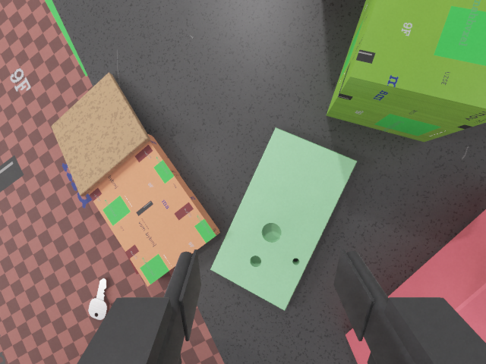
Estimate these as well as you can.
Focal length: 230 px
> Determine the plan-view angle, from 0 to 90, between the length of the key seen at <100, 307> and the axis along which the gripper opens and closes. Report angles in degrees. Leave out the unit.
77
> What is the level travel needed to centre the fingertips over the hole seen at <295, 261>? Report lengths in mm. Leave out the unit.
27
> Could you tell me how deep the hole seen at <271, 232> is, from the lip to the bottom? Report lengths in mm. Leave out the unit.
7
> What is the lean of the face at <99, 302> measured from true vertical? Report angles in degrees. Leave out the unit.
88
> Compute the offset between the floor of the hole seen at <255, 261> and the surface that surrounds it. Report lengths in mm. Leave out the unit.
6
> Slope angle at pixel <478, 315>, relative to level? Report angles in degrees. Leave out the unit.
0
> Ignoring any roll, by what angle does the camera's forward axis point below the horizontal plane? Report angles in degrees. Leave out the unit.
80
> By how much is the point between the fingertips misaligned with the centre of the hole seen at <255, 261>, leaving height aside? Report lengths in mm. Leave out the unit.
27
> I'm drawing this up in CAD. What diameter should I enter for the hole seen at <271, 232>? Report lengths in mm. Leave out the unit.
16
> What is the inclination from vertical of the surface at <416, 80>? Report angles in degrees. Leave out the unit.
90
